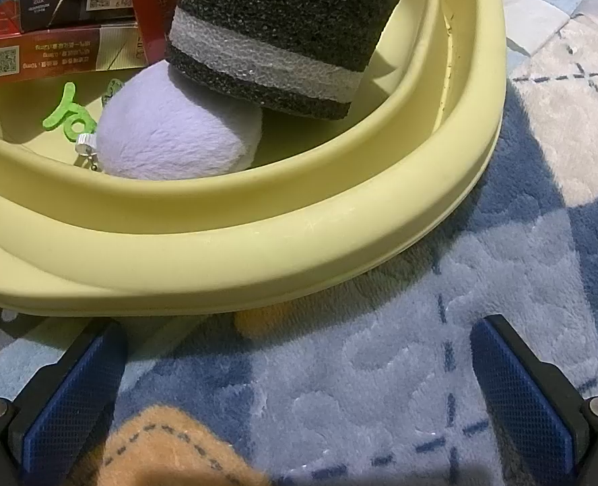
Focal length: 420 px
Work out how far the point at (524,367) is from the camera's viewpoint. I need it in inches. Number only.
3.1
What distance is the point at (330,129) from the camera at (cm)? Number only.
13.8
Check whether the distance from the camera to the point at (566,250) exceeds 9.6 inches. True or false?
False.
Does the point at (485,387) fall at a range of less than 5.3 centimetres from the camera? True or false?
False.
